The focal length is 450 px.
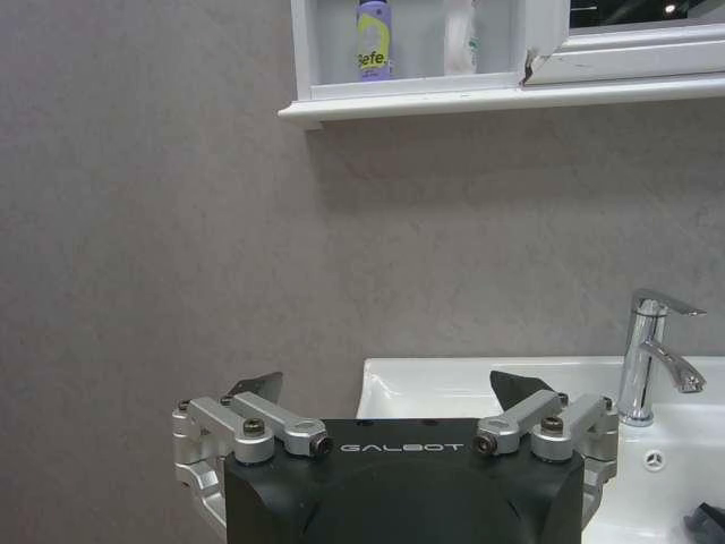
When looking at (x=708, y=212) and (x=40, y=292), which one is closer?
(x=708, y=212)

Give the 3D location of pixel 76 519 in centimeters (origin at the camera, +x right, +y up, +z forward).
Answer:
(-57.3, -48.4, 88.5)

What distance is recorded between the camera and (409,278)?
70.0 cm

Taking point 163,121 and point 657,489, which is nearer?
point 657,489

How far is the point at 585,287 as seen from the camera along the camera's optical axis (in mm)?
674

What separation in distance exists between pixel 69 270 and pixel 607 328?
0.890m

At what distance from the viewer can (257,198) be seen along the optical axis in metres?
0.699

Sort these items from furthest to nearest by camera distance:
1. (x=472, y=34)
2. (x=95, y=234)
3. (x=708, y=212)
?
(x=95, y=234) → (x=708, y=212) → (x=472, y=34)

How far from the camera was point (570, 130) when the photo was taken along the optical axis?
2.056ft

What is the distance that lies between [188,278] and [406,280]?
36.0 centimetres

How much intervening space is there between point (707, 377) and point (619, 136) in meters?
0.382

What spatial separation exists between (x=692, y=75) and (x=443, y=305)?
0.420 metres

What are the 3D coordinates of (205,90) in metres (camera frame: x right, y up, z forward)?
(-0.239, 0.283, 0.672)

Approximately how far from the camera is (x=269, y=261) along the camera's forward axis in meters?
0.720

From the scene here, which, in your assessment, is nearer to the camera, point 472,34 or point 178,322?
point 472,34

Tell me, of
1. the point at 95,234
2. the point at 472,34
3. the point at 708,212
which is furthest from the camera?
the point at 95,234

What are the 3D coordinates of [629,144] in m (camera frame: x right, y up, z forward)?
(0.373, 0.187, 0.622)

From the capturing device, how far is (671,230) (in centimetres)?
64.2

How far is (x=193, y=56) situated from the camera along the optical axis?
66.2 centimetres

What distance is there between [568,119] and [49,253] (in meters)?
0.856

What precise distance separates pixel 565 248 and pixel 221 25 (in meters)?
0.605

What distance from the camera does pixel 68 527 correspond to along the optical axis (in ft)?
2.926

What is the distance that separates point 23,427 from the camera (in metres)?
0.847
